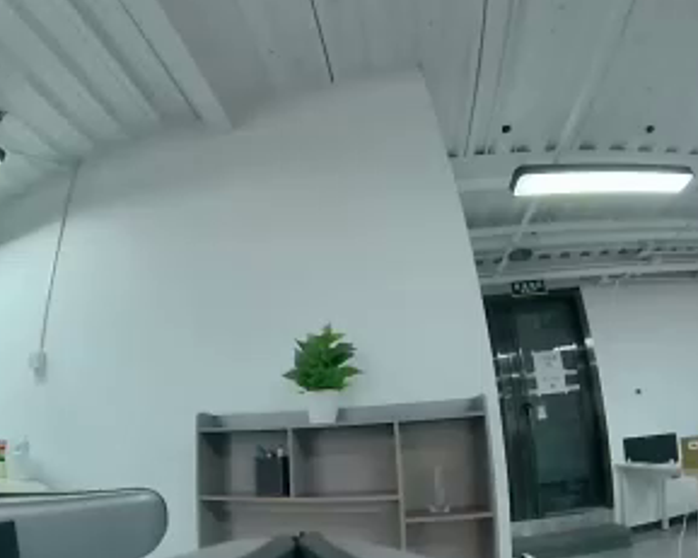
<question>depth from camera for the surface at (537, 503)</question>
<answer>2.99 m</answer>
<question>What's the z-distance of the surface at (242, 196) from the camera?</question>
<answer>1.53 m</answer>
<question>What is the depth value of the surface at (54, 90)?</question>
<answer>1.48 m</answer>
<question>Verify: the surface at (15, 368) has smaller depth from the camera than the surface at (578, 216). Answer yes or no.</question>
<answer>yes</answer>
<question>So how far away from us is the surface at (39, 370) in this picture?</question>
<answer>1.35 m</answer>
